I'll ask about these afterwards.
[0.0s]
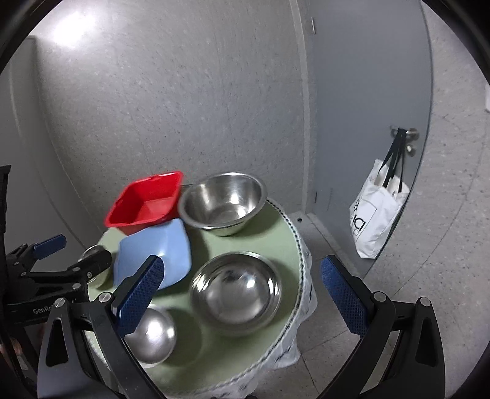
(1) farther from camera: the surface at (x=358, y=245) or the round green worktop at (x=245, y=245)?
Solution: That's the surface at (x=358, y=245).
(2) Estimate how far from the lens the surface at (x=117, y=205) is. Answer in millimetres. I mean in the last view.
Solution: Somewhere near 490 millimetres.
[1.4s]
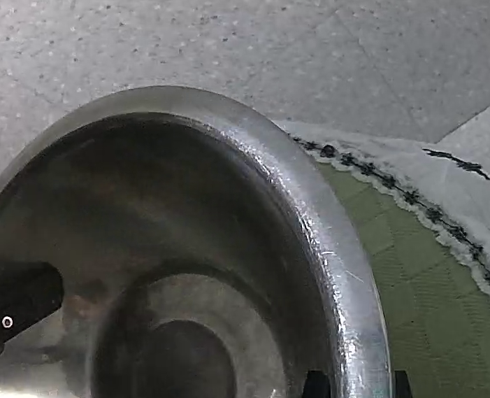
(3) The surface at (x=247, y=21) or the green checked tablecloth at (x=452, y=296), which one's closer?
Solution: The green checked tablecloth at (x=452, y=296), by the look of it.
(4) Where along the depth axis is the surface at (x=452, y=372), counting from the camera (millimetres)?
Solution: 120 millimetres from the camera.
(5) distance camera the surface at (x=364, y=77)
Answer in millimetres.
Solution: I'd say 1088 millimetres.
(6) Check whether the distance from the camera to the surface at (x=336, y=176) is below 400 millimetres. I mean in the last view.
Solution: yes
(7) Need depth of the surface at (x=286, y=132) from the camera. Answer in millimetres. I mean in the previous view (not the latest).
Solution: Maybe 1306 millimetres.
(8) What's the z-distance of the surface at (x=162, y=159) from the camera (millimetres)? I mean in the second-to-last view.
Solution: I'd estimate 1179 millimetres.
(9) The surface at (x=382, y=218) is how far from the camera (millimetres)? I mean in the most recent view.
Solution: It's roughly 169 millimetres from the lens.
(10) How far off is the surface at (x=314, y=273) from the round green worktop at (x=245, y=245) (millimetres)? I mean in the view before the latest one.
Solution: Approximately 1077 millimetres.
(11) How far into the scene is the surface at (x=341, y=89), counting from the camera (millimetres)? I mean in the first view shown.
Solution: I'd say 854 millimetres.
